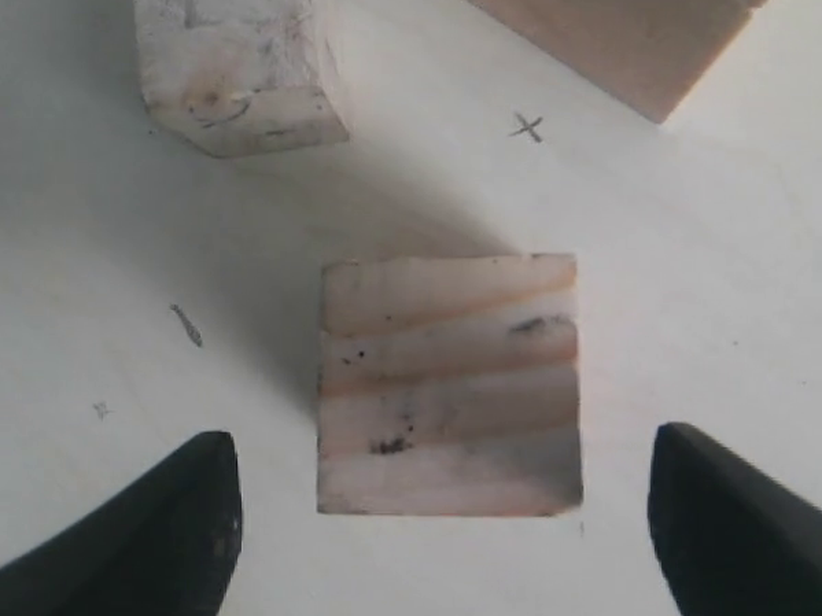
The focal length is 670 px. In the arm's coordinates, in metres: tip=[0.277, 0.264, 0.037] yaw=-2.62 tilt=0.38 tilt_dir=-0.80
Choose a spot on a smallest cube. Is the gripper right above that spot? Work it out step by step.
Smallest cube: pixel (449, 377)
Going straight down, the gripper lands at: (447, 470)
Gap right in the picture ~ 0.001 m
Gap up in the picture ~ 0.017 m
Picture right, in the arm's axes = (cos(yaw), sin(yaw)) = (cos(-2.62), sin(-2.62)) = (-0.867, -0.498)
Picture up, in the arm's axes = (-sin(yaw), cos(yaw)) = (0.498, -0.867)
Move = gap right * picture right + gap up * picture up = 0.001 * (-0.867, -0.498) + 0.017 * (0.498, -0.867) = (0.008, -0.015) m
New position = tip + move = (0.277, 0.264) + (0.008, -0.015) = (0.285, 0.249) m
Distance to move = sqrt(0.008**2 + (-0.015)**2) = 0.017 m
Lined up (within 0.02 m)? 0.017 < 0.02, so yes
